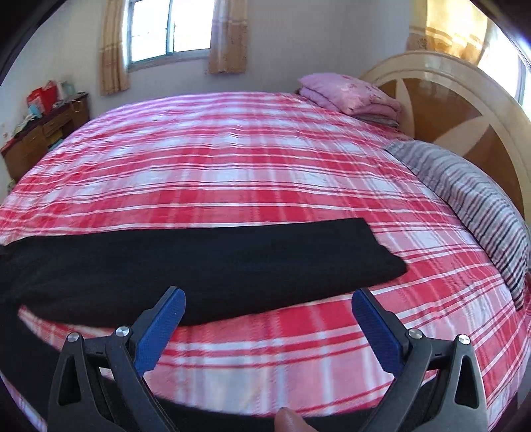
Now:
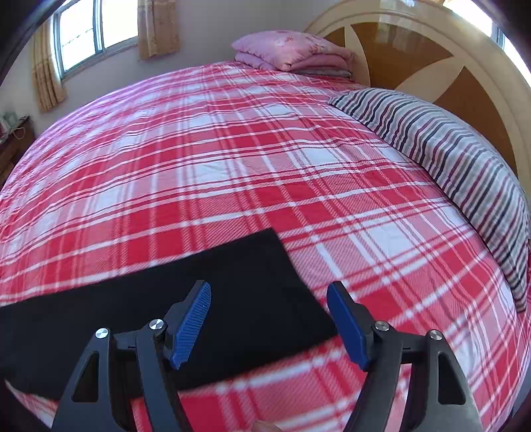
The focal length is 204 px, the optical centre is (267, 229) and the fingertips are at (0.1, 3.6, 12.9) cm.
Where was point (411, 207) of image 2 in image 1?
[439, 225]
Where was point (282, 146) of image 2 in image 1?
[358, 174]
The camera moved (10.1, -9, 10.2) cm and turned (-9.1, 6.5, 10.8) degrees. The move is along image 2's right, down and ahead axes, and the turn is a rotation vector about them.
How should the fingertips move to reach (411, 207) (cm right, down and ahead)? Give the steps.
Same point in image 1: (439, 225)
Lens distortion: too large to triangulate
Estimated depth ≈ 23.3 cm
Right of the camera ≈ 20.1 cm
Down from the camera ≈ -3.0 cm
From the fingertips = (right, down, depth) - fingertips = (20.1, -3.0, 23.3) - (0.1, 3.6, 12.9) = (20.0, -6.6, 10.4) cm
Would the fingertips close on that exact spot? no
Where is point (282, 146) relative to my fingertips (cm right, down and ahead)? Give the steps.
Same point in image 1: (358, 174)
Lens distortion: too large to triangulate
Estimated depth ≈ 30.6 cm
Right of the camera ≈ 2.4 cm
Down from the camera ≈ -13.1 cm
From the fingertips = (right, down, depth) - fingertips = (2.4, -13.1, 30.6) - (0.1, 3.6, 12.9) = (2.3, -16.7, 17.7) cm
Would the fingertips close on that exact spot? no
